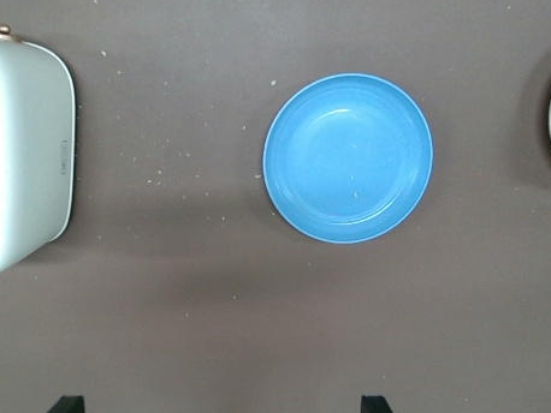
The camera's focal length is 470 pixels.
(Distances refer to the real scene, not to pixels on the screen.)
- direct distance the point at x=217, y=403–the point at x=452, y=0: 0.591 m.
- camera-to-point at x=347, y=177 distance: 0.573 m.
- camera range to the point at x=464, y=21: 0.546 m.
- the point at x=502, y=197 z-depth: 0.596 m.
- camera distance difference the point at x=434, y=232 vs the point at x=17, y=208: 0.183 m.
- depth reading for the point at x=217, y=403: 0.641 m.
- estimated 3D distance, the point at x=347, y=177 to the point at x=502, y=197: 0.200 m.
